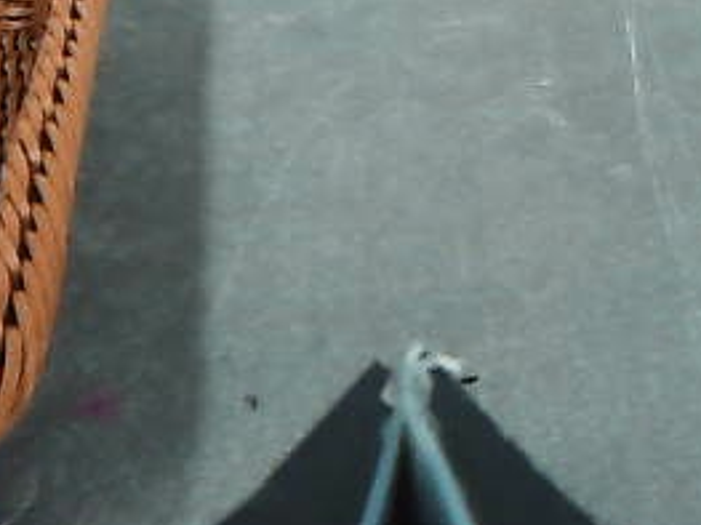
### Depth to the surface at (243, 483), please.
272mm

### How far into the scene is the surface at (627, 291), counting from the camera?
316mm

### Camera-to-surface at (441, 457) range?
105mm

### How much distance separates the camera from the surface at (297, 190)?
355mm

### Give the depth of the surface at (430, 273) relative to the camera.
325mm

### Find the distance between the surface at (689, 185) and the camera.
351mm

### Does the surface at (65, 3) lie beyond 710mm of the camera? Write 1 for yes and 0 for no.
0

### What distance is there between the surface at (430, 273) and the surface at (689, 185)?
87mm

